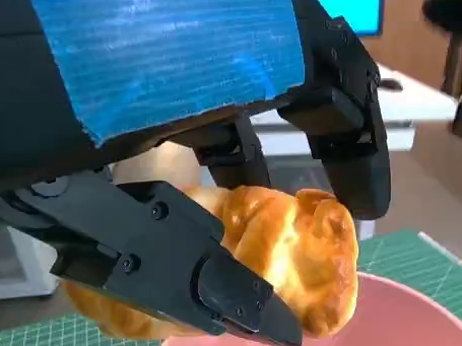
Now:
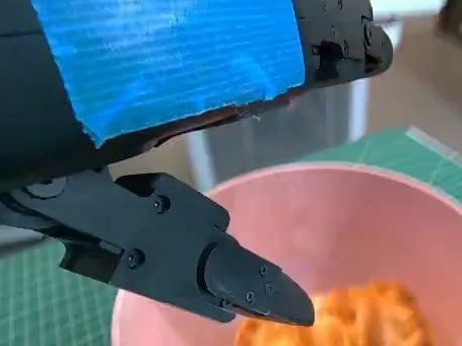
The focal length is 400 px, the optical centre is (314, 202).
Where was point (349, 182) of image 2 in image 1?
[365, 287]
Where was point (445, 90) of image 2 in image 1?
[454, 187]
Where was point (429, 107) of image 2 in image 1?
[438, 201]
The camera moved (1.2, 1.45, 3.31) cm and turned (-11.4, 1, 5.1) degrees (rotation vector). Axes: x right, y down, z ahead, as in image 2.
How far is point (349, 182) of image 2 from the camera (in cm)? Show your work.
Match in image 1: (365, 287)
Lens distortion: small
With the camera's turn undone = (365, 287) rotated by (11.4, -1, -5.1) degrees = (361, 202)
Parallax in y = 202 - 182 = 20 px
Pixels from centre = 202 - 202 = 0 px
Depth = (focal length × move down - pixels from centre × move ahead) / parallax = (400 × 1.45 - 0 × 3.31) / 20 = (580 - 0) / 20 = 580 / 20 = 29.0 cm
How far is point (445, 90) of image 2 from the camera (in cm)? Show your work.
Match in image 1: (454, 187)
Lens distortion: small
With the camera's turn undone = (454, 187) rotated by (11.4, -1, -5.1) degrees = (445, 93)
Parallax in y = 93 - 90 = 3 px, too small to triangulate
Estimated depth ≈ 244.2 cm
